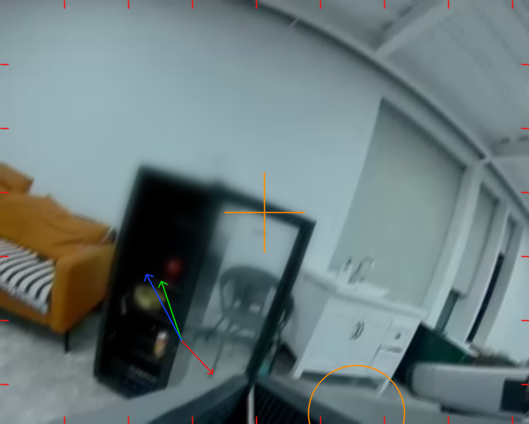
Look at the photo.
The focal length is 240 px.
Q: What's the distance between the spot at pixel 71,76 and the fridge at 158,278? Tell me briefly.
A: 1.67 m or so.
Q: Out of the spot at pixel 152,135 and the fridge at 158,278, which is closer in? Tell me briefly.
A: Should be the fridge at 158,278.
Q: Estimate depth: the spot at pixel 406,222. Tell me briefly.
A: Approximately 2.20 m.
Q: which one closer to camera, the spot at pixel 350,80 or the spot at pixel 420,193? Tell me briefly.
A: That would be the spot at pixel 350,80.
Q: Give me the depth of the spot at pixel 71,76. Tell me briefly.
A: 1.39 m from the camera.
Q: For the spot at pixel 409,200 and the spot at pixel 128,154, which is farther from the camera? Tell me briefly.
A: The spot at pixel 409,200 is deeper.
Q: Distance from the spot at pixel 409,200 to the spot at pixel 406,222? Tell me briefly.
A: Roughly 0.22 m.
